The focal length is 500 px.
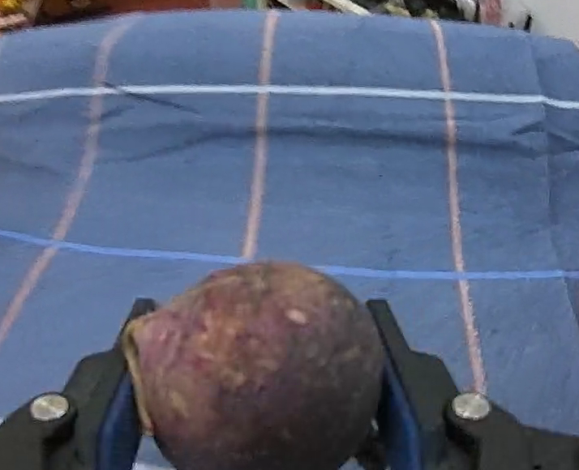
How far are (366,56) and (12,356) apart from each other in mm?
217

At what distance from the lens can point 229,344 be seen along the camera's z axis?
0.264 feet

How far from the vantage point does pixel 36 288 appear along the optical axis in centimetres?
19.4

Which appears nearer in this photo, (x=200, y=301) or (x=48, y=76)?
(x=200, y=301)

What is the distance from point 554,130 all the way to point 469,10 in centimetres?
119.8

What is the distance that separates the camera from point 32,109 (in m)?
0.259

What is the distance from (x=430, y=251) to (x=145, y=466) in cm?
14.3

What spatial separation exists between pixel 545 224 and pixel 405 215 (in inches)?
2.83

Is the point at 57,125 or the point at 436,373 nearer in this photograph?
the point at 436,373

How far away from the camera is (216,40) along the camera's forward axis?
0.252 m

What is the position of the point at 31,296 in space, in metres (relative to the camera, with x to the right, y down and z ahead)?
(-0.109, 0.028, 0.190)

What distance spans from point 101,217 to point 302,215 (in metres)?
0.095

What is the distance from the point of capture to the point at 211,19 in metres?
0.259

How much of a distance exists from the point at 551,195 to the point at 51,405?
0.232 m

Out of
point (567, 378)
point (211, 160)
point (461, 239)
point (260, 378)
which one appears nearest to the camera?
point (260, 378)

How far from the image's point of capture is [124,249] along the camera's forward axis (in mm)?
212

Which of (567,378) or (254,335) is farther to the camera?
(567,378)

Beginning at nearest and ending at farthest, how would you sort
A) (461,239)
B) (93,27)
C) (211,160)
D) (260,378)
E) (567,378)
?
(260,378)
(567,378)
(461,239)
(211,160)
(93,27)

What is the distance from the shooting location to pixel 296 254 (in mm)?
213

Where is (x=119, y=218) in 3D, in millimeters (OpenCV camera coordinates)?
(-80, -7, 226)

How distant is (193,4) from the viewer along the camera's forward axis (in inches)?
114.85

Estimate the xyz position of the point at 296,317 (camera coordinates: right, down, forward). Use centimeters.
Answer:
(0.1, 1.4, 8.4)

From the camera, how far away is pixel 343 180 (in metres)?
0.234
